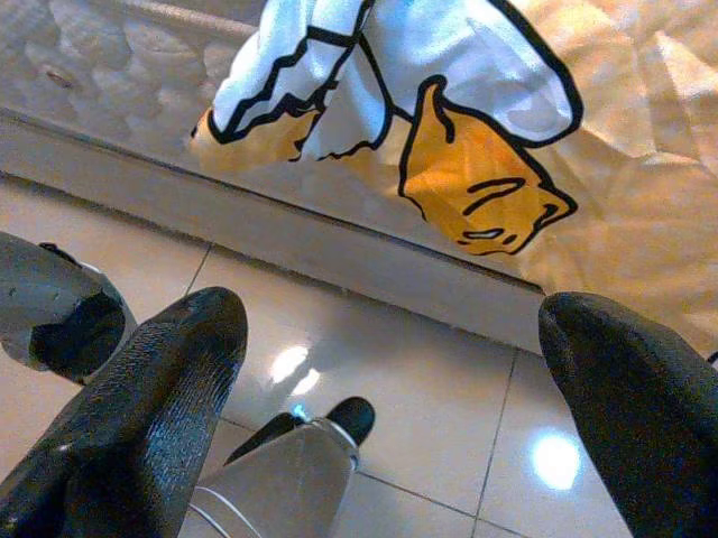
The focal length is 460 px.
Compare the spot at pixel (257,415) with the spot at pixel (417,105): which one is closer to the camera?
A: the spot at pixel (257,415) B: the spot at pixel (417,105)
B
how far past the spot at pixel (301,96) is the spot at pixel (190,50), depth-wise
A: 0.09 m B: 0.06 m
A
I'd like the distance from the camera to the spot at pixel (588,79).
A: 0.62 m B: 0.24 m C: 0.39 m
B
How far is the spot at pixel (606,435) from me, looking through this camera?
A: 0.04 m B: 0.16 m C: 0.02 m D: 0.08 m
D
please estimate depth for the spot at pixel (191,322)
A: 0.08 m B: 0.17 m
A
